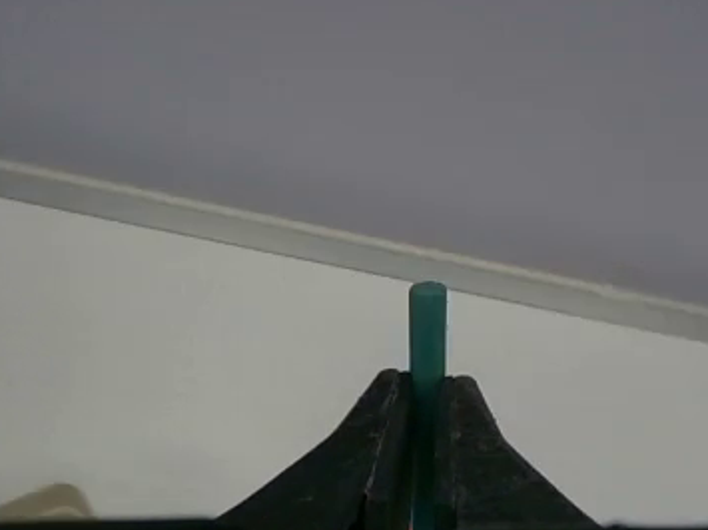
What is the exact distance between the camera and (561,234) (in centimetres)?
56.8

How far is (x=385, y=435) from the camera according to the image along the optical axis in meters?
0.106

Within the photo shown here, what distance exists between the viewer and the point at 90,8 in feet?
1.500

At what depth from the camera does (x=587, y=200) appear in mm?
533

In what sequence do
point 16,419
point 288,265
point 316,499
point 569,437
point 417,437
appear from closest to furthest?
point 316,499
point 417,437
point 16,419
point 569,437
point 288,265

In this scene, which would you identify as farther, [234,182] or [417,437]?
[234,182]

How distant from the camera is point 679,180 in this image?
50.2 centimetres

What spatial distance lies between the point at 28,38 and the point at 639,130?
36.6cm

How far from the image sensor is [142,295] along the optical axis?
541 mm

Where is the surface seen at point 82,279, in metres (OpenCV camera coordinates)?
(-0.177, 0.011, 0.542)

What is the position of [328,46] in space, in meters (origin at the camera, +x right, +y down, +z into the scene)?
(-0.013, -0.123, 0.453)

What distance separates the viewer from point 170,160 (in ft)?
1.841

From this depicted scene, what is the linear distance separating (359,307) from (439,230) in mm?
87

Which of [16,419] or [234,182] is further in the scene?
[234,182]

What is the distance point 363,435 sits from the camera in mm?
107

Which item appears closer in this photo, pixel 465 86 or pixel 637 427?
pixel 465 86

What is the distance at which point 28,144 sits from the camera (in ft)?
1.866

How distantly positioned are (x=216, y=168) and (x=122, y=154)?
0.064 meters

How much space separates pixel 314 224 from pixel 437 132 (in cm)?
13.8

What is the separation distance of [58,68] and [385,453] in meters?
0.462

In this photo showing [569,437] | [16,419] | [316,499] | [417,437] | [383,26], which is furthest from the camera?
[569,437]

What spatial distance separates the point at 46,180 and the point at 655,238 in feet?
1.444

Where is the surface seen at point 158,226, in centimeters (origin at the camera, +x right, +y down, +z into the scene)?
(-13.6, -2.7, 57.5)
